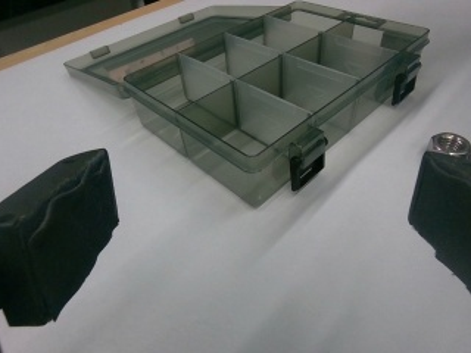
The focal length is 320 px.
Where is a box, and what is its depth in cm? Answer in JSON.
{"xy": [253, 156], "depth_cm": 15.4}
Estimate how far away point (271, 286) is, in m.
0.150
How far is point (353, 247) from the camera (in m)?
0.161
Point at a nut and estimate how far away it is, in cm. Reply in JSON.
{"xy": [452, 143], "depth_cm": 20.2}
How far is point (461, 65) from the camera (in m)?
0.286
